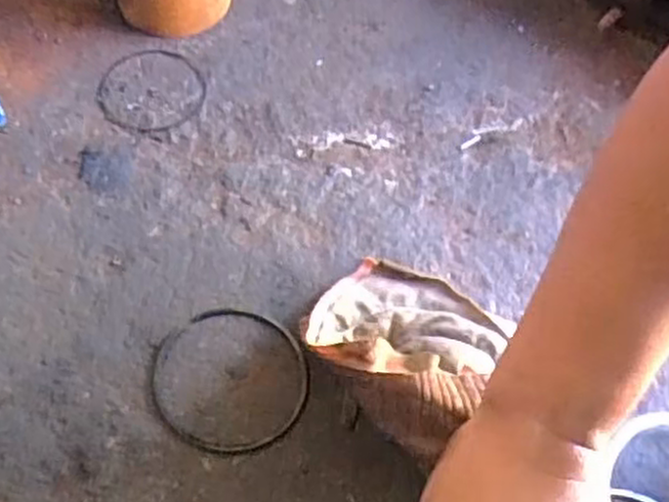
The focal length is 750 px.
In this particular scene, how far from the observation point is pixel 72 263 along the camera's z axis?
51.5cm

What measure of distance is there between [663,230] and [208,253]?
11.39 inches

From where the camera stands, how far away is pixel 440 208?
0.575 metres

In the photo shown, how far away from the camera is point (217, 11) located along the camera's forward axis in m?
0.632

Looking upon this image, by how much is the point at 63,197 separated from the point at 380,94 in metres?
0.268

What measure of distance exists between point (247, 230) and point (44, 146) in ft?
0.576

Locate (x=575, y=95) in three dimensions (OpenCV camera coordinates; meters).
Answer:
(0.192, -0.126, 0.644)

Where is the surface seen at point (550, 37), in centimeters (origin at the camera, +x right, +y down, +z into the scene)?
(18.1, -18.2, 67.6)

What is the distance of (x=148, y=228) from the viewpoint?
0.536m

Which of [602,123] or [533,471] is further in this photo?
[602,123]

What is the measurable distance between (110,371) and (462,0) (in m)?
0.447

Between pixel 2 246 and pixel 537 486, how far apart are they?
379 mm

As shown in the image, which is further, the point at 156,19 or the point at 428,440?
the point at 156,19

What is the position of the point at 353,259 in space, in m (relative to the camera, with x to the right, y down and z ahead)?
(0.012, 0.006, 0.541)

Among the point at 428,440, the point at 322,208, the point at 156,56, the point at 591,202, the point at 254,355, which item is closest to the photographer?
the point at 591,202

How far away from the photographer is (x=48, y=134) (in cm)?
56.8

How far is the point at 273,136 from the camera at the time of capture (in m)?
0.594

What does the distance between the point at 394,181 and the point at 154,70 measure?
0.218 meters

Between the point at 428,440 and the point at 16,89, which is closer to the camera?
the point at 428,440

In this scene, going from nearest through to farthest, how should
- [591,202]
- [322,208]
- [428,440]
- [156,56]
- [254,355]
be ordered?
[591,202] < [428,440] < [254,355] < [322,208] < [156,56]

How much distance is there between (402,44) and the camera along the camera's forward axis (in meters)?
0.654

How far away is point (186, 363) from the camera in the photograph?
484mm

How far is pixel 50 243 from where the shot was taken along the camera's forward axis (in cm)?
52.1
